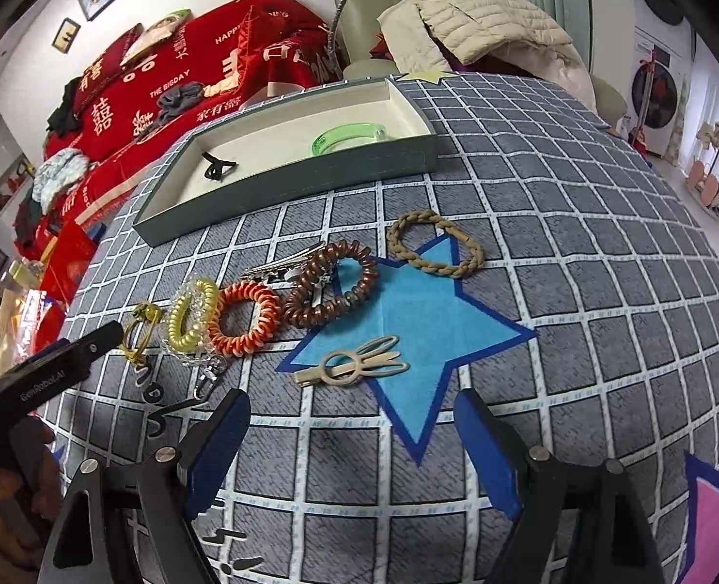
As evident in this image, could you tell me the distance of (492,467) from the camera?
71 mm

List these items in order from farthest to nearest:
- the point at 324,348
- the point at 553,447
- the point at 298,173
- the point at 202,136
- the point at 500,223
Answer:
the point at 202,136
the point at 298,173
the point at 500,223
the point at 324,348
the point at 553,447

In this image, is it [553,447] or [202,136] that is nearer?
[553,447]

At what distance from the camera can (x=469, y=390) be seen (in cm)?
10.6

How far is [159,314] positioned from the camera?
0.631 feet

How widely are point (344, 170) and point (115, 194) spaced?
1.55 m

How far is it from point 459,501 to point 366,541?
0.149 ft

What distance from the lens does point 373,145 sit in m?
0.21

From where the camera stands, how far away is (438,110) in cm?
31.0

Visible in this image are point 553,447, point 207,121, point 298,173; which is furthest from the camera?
point 207,121

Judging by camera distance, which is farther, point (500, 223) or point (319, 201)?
point (319, 201)

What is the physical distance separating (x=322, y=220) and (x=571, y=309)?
7.09 inches

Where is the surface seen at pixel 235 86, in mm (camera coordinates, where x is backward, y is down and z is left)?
(-1069, -981, 567)

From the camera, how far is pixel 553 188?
0.661 ft

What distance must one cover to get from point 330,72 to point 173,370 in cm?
121.1

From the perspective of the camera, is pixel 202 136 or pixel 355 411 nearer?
pixel 355 411

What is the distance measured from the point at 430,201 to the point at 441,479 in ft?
0.59

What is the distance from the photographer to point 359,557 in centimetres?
9.3

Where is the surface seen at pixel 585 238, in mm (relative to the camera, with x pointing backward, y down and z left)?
(-168, -43, -164)

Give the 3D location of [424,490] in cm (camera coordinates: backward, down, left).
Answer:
(-10.8, 8.6, -2.9)

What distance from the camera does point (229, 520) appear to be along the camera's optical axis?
108mm

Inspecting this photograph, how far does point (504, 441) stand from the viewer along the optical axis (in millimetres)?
73

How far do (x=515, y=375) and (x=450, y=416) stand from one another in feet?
0.13
